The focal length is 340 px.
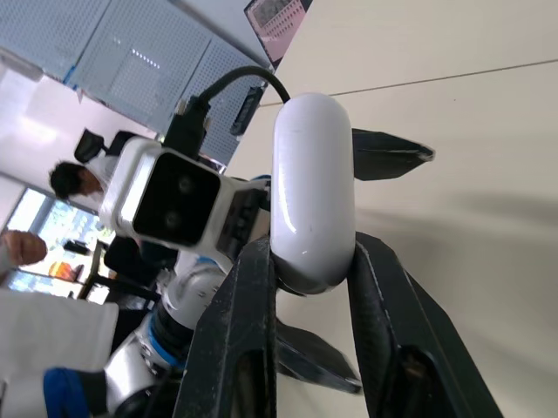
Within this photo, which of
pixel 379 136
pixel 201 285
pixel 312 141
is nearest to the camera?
pixel 312 141

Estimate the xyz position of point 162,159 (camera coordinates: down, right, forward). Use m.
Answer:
(-0.023, -0.054, 0.156)

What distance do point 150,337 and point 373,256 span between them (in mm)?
256

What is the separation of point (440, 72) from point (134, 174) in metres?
0.28

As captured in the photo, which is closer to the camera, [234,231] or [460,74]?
[234,231]

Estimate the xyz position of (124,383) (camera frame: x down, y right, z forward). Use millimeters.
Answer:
(143, -129, 278)

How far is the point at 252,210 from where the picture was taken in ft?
0.59

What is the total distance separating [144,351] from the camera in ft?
0.92

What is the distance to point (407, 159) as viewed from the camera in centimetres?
13.0

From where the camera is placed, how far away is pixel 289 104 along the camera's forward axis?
93 millimetres

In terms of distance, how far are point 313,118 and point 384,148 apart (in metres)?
0.05

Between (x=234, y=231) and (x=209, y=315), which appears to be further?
(x=234, y=231)

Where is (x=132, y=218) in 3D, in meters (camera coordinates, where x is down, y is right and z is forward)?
(0.004, -0.064, 0.148)

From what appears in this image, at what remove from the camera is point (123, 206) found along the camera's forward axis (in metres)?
0.15

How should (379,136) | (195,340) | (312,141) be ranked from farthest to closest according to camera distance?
(379,136)
(312,141)
(195,340)

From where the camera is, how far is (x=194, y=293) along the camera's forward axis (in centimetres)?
25.2

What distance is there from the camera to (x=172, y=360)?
270mm

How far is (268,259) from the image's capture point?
0.258ft

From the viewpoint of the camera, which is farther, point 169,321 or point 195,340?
point 169,321

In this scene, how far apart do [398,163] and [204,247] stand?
100 millimetres

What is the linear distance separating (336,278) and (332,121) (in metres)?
0.04

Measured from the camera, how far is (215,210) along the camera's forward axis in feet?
0.57
